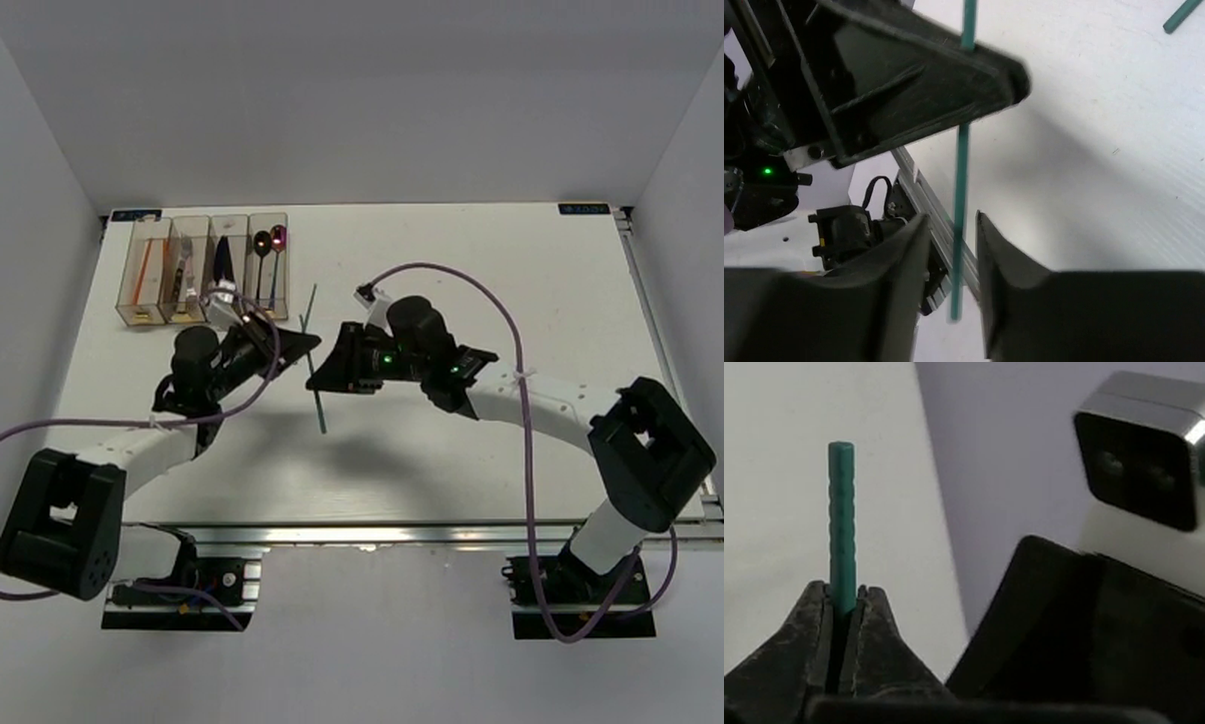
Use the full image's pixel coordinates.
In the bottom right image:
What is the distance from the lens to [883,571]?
1.879 ft

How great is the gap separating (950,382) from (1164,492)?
2.164ft

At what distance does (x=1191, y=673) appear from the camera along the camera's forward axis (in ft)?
0.58

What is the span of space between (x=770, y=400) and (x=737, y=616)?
0.17m

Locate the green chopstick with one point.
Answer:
(841, 526)

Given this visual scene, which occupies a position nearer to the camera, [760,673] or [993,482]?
[760,673]

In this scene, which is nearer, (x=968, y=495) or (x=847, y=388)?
(x=847, y=388)

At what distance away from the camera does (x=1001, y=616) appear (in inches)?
8.00

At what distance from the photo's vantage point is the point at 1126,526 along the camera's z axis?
0.687 feet

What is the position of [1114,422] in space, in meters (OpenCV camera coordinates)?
(0.044, -0.036, 0.188)

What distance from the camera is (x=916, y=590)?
2.129ft

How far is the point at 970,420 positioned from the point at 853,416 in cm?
28.3

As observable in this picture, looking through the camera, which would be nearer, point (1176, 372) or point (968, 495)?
point (1176, 372)

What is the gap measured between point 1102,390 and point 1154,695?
0.09 meters

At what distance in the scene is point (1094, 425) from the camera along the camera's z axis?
19.4cm

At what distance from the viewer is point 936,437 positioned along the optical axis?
833mm

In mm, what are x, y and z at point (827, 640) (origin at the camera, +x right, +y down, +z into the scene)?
(-24, 17, 103)

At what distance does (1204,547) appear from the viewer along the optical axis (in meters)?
0.20
